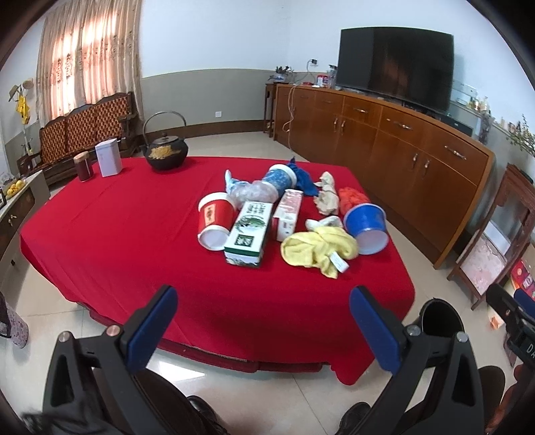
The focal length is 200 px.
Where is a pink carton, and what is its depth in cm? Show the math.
Location: (287, 214)
Endpoints: (274, 212), (297, 218)
Size in the image = sqrt((297 - 274)^2 + (218 - 212)^2) = 24 px
Actual size ≈ 3.9 cm
Distance from the camera = focal length * actual size / size in the image = 200 * 3.9 / 24 = 32.5 cm
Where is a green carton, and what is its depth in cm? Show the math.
Location: (249, 232)
Endpoints: (232, 229), (265, 237)
Size in the image = sqrt((265 - 232)^2 + (237 - 229)^2) = 34 px
Actual size ≈ 5.4 cm
Distance from the camera = focal length * actual size / size in the image = 200 * 5.4 / 34 = 31.8 cm
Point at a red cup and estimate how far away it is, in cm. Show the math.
Location: (213, 219)
Endpoints: (216, 250), (218, 192)
Size in the image = sqrt((218 - 216)^2 + (250 - 192)^2) = 58 px
Actual size ≈ 9.9 cm
Distance from the camera = focal length * actual size / size in the image = 200 * 9.9 / 58 = 34.1 cm
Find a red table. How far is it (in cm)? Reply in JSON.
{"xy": [117, 234], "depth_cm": 35.0}
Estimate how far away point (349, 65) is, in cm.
130.3
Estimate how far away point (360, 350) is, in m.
0.361
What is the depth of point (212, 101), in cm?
229.9
